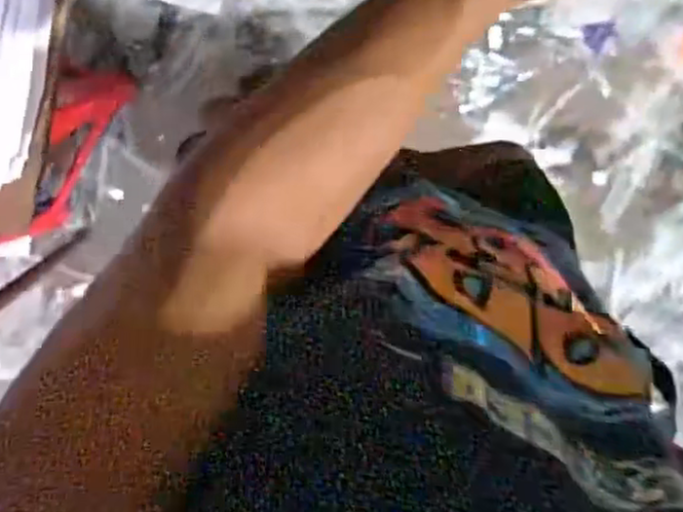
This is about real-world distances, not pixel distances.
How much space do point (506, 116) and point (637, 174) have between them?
26.6 centimetres

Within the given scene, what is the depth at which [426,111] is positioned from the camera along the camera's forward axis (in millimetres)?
1342

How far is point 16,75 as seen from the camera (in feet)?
1.632

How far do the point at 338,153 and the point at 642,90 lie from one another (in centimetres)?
117.9

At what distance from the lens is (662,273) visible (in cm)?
147.5

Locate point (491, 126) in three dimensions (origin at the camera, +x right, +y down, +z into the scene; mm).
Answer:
(269, -252, 1352)

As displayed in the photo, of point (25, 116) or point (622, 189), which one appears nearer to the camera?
point (25, 116)

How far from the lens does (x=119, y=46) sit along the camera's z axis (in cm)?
125.1

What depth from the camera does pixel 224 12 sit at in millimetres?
1242

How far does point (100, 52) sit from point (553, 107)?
0.869m

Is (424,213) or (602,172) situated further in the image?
(602,172)

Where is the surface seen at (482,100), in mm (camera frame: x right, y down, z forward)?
(252, -297, 1336)

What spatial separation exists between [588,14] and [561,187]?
32.4 cm

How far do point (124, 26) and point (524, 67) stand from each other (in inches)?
29.84

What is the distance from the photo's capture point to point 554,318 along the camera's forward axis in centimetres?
41.9

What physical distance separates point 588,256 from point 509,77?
1.225 feet

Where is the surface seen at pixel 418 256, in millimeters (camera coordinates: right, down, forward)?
(40, -3, 417)

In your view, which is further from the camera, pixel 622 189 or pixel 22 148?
pixel 622 189

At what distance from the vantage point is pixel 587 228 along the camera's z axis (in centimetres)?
143.1

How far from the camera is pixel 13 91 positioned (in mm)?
505

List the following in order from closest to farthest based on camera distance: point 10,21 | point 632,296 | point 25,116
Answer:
point 10,21 → point 25,116 → point 632,296

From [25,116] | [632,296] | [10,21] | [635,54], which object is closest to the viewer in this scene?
[10,21]

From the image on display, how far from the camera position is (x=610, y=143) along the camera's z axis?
1.389 metres
